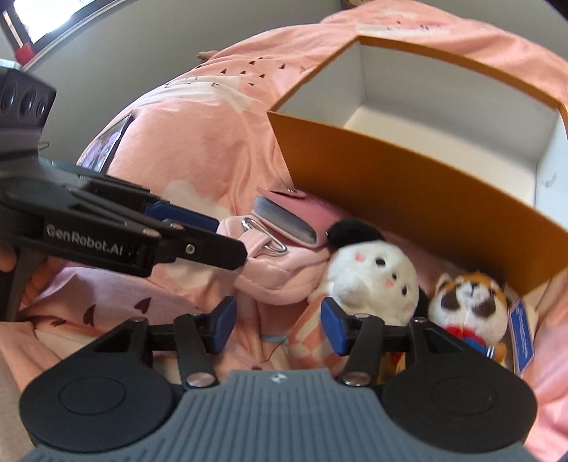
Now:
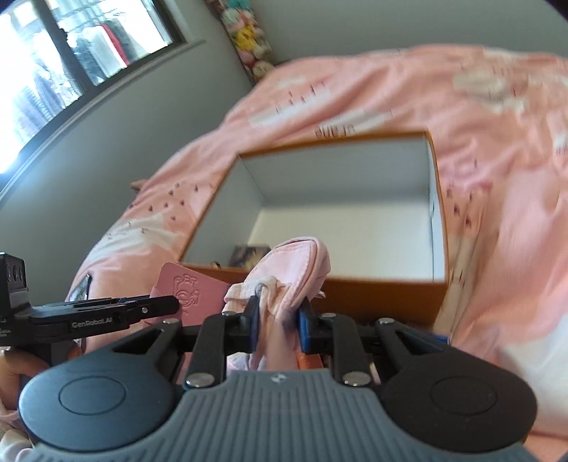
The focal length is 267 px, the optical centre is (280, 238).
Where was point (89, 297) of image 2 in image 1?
[123, 137]
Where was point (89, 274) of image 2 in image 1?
[132, 114]
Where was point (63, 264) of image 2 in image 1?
[94, 128]
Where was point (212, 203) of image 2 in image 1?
[322, 68]
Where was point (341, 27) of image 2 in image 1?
out of view
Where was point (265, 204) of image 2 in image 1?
[365, 103]
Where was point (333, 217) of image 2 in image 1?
[441, 141]
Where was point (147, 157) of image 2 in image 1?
[216, 42]
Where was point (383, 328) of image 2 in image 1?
on the gripper
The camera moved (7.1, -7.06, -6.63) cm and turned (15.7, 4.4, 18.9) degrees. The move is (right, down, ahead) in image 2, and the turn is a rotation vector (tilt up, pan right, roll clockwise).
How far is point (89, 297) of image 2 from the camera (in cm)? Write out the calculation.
In image 1: (123, 137)
Lens distortion: too large to triangulate
Depth ≈ 31.3 cm
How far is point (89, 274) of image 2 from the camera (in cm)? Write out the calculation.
In image 1: (132, 114)
Lens distortion: too large to triangulate
Depth ≈ 35.7 cm
